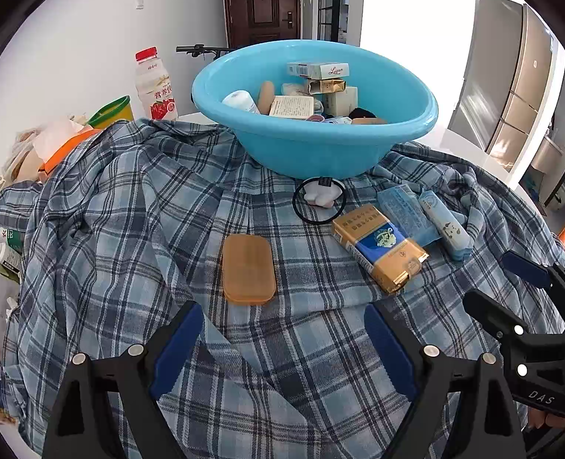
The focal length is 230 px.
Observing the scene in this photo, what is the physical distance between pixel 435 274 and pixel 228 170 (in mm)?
279

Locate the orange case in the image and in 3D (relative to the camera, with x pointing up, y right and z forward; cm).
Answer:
[247,269], at (-3.1, -2.7, 17.5)

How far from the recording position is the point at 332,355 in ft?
0.50

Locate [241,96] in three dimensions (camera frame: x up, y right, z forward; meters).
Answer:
(0.161, -0.049, 0.237)

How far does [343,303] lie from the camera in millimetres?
169

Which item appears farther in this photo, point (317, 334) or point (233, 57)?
point (233, 57)

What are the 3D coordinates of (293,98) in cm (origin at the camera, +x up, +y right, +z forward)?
(18.5, 1.5, 28.1)

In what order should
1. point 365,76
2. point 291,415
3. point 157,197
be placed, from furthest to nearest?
point 365,76
point 157,197
point 291,415

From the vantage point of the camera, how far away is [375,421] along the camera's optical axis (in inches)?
4.50

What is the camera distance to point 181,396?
0.13m

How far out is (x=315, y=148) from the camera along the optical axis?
198mm

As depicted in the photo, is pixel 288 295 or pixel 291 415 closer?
pixel 291 415

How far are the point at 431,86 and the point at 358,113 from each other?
1.67m

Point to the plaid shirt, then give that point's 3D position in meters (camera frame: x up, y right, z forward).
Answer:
[136, 221], at (0.011, -0.156, 0.206)

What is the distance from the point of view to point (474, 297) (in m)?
0.10

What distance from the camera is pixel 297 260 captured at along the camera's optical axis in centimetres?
20.7

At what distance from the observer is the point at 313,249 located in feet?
0.70

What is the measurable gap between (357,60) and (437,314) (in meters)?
0.39

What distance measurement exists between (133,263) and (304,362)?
0.562ft
